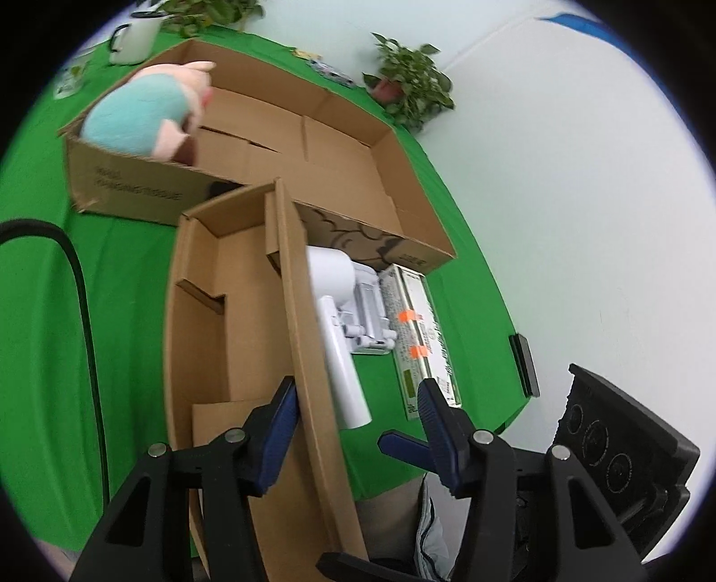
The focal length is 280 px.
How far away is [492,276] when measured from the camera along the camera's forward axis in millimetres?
631

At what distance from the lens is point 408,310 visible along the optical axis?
0.275m

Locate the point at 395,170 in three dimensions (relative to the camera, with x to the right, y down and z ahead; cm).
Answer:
(6.1, -24.4, 43.7)

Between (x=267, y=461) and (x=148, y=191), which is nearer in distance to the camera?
(x=267, y=461)

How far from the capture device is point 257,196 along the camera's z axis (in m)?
0.149

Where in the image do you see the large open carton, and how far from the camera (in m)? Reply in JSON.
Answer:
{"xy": [380, 148], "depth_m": 0.472}

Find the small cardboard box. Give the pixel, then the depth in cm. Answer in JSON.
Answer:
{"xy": [241, 323], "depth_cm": 14.1}

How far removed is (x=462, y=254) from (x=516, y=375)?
27.5cm

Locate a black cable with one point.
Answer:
(85, 314)

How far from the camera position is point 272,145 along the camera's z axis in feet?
0.944

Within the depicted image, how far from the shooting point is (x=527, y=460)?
62 mm

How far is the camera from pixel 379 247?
26.0 centimetres

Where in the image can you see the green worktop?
(40, 291)

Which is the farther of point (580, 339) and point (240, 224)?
point (580, 339)

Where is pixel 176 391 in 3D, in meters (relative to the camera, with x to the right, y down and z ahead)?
(-0.093, 0.041, 0.111)

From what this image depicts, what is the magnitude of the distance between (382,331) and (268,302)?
0.447ft

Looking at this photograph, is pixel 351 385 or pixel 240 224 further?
pixel 351 385

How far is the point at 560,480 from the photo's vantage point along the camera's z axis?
0.161ft

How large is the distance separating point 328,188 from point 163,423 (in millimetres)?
306

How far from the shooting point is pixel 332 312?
0.672ft

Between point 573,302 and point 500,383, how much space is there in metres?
0.313

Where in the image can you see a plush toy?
[143, 112]
